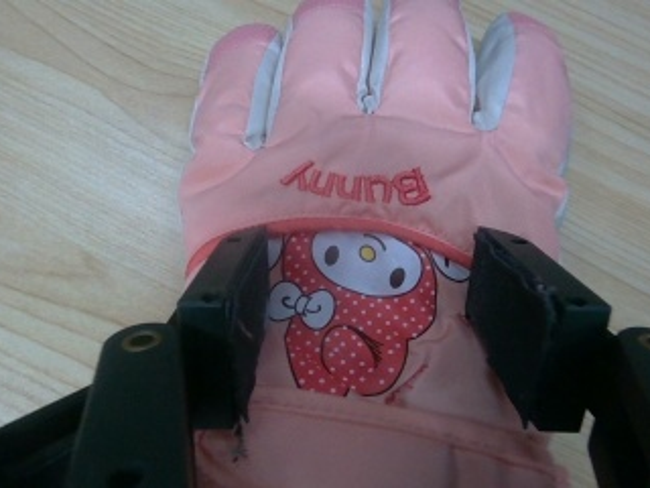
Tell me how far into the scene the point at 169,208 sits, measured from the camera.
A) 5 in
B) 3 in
A
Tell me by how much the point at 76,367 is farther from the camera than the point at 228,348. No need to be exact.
2 in
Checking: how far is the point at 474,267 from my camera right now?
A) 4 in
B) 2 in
A
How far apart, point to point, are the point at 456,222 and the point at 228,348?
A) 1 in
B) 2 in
B
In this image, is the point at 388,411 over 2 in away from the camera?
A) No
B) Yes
B
